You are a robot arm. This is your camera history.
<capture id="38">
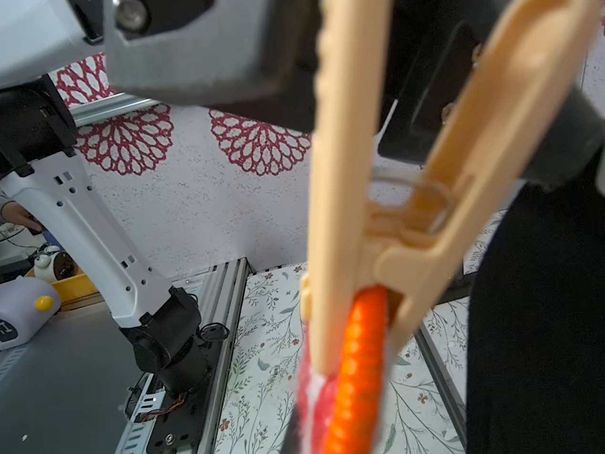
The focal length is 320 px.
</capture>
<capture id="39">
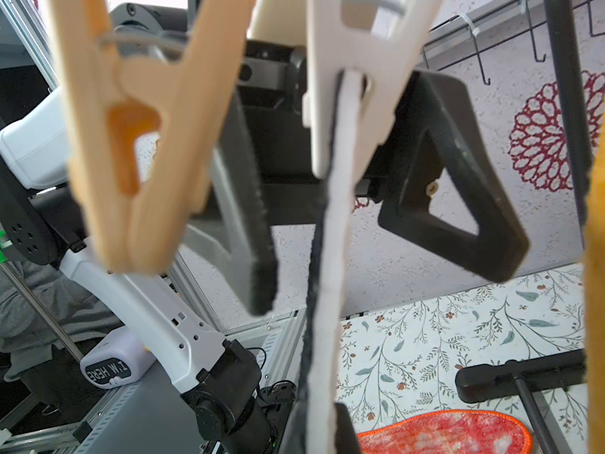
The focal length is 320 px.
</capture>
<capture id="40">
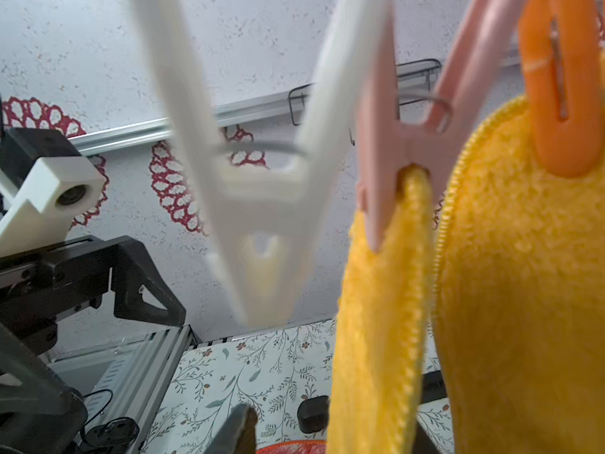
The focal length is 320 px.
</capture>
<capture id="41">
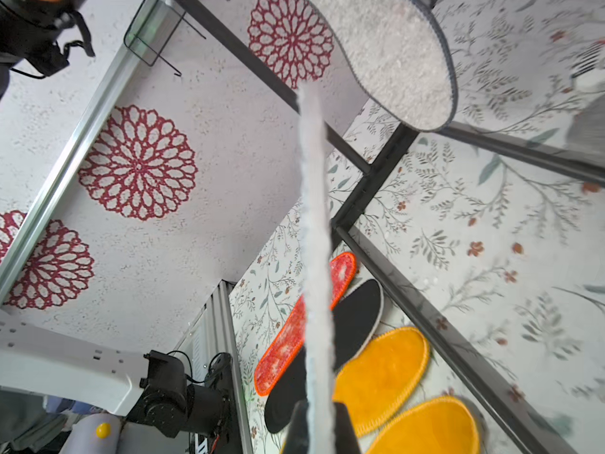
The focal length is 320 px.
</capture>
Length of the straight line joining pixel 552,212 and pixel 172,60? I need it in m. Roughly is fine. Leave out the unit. 0.62
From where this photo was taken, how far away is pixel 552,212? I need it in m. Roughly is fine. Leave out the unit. 0.28
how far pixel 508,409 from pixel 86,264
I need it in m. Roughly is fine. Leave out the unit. 0.76
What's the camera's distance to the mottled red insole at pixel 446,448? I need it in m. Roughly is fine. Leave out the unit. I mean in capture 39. 0.32
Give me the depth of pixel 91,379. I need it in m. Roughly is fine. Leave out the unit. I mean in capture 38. 0.57
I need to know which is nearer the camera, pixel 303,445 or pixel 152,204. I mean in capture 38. pixel 303,445
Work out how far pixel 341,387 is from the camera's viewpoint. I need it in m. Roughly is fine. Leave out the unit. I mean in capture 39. 0.48
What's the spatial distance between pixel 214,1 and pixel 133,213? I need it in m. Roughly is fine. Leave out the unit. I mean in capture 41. 0.40
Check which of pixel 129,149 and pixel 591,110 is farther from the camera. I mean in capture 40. pixel 129,149
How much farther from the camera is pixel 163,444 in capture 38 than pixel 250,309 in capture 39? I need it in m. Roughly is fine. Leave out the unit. 0.34
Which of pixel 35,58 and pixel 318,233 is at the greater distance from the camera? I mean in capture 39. pixel 35,58
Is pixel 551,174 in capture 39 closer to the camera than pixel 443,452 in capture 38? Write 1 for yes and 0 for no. 0
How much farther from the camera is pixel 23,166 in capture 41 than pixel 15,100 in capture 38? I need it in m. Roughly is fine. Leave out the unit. 0.29
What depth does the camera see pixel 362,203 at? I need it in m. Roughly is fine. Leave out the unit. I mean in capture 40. 0.07
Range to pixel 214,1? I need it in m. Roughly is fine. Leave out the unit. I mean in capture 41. 0.58
